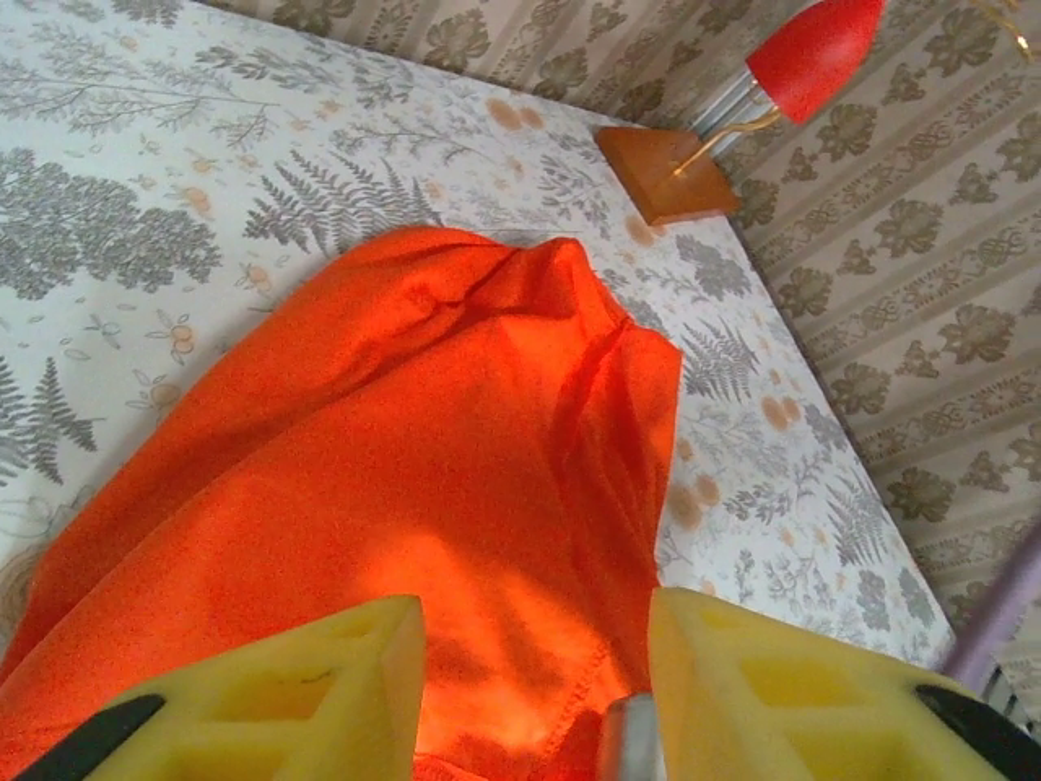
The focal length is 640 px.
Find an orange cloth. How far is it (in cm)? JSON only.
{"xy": [443, 427], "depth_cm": 34.0}
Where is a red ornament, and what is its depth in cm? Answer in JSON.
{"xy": [804, 64], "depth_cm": 55.9}
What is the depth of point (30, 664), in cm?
21.4
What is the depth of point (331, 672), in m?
0.070
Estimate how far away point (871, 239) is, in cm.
75.0
